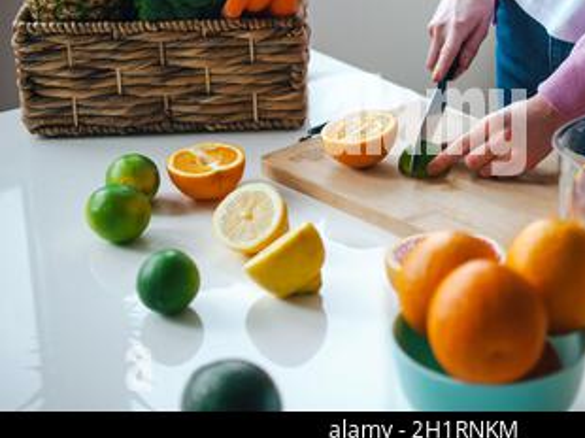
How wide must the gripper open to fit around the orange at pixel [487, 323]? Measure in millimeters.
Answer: I'd say 79 mm.
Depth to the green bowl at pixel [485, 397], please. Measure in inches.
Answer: Around 49.2 in.
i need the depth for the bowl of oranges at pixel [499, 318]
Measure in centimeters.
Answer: About 121.1 cm from the camera.
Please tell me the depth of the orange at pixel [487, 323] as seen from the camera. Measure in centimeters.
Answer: Its depth is about 121.0 cm.
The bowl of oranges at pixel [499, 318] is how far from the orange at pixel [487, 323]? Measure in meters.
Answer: It comes to 0.008 m.
